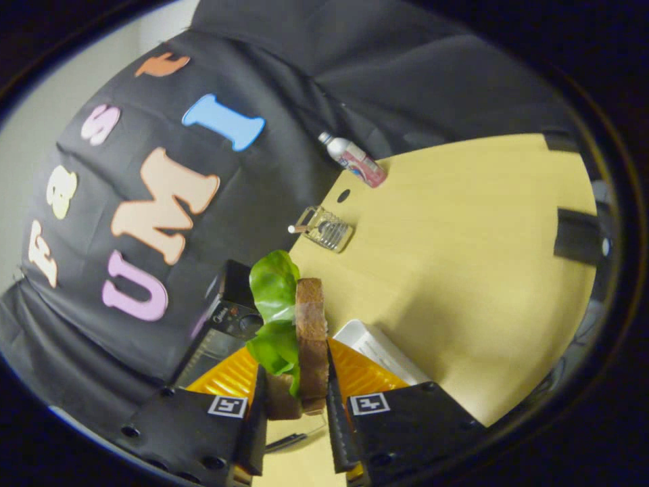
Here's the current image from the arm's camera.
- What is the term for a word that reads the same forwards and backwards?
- A palindrome
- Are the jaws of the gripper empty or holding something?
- Holding something
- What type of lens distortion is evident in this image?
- Fisheye distortion
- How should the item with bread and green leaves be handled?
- Grip it gently so that the bread is not crushed and the leaves do not slip out.
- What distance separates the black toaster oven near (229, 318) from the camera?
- Approximately 25.1 cm.
